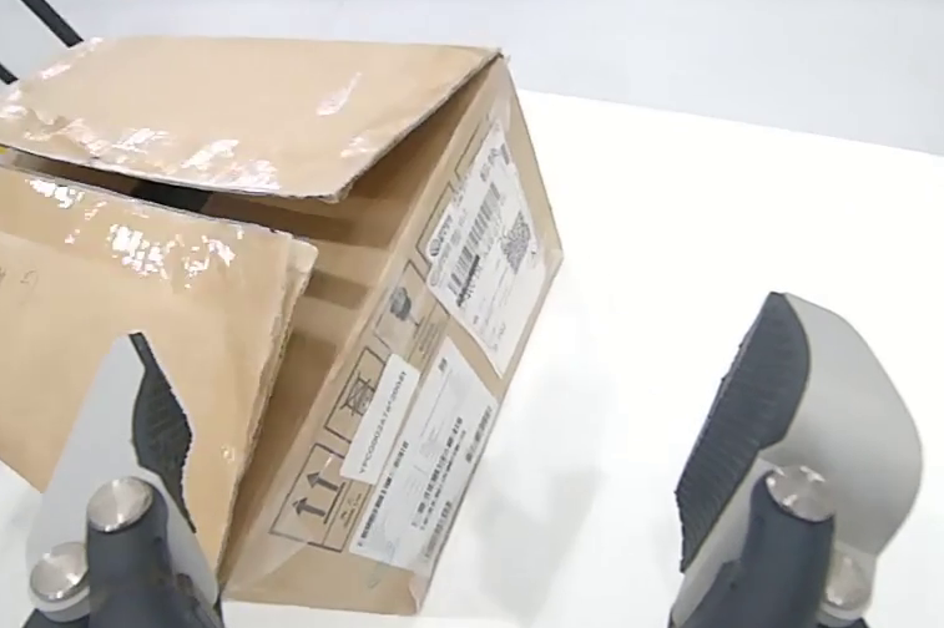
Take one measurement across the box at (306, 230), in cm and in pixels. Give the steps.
True size: about 29.4 cm
Edges: (188, 38), (465, 489)
Apparent size = sqrt((465 - 188)^2 + (489 - 38)^2) = 529 px
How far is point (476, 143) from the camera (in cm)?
26.3
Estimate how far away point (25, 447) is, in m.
0.232
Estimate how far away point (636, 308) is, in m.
0.352
